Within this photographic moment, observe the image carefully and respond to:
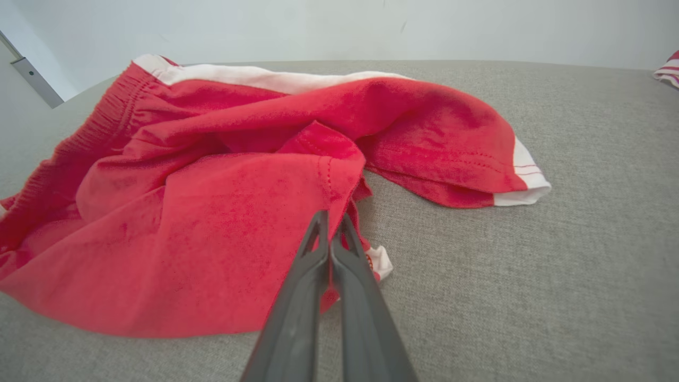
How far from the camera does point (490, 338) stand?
106 mm

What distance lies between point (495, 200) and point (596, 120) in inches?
4.97

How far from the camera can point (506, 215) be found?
0.457 ft

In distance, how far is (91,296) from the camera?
139mm

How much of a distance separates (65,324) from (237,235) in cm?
12.9

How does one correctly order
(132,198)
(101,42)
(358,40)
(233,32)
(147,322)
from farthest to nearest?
(101,42) → (233,32) → (358,40) → (132,198) → (147,322)

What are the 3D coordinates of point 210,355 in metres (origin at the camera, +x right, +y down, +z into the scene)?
(-0.062, 0.070, 0.121)

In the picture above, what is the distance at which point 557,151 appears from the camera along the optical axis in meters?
0.165

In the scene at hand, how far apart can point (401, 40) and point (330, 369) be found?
504 millimetres

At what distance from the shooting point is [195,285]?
0.128 meters

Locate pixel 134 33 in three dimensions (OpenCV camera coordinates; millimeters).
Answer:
(-511, -438, 612)

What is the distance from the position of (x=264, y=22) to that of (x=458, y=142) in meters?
0.527

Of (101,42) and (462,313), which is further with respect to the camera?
(101,42)

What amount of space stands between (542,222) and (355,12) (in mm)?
465

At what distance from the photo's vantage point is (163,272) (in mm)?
127

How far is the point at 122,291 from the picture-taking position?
0.137 meters

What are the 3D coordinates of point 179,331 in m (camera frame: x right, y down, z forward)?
(-0.082, 0.062, 0.129)

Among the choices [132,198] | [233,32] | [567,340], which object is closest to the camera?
[567,340]

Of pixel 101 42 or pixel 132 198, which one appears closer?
pixel 132 198

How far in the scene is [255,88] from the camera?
150 mm

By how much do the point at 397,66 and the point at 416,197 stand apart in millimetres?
224

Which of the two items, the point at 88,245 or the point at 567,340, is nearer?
the point at 567,340

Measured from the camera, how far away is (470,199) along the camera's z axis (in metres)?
0.143
